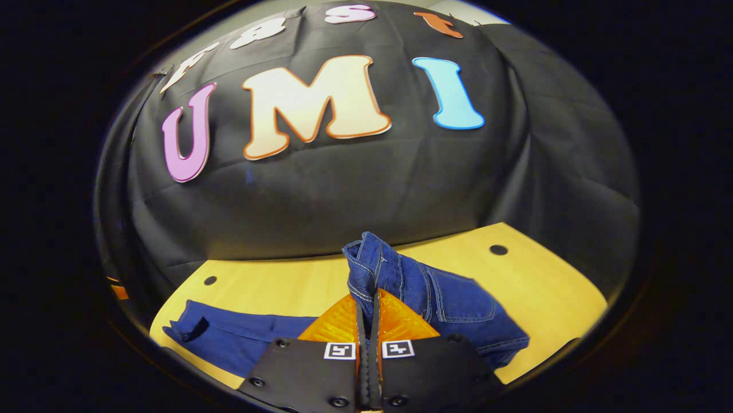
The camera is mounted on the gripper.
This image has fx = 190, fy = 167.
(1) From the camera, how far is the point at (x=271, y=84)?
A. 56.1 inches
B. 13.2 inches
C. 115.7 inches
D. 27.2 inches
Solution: B.
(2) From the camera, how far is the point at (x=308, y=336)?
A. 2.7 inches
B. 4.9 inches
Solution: A.
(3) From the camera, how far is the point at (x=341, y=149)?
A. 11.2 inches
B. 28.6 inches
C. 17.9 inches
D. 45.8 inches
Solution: C.
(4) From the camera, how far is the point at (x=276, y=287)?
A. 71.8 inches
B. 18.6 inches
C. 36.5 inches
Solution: B.
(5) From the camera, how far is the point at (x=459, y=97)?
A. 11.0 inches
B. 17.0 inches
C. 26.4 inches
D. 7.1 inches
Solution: B.
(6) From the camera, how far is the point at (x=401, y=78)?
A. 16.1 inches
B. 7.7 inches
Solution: A.
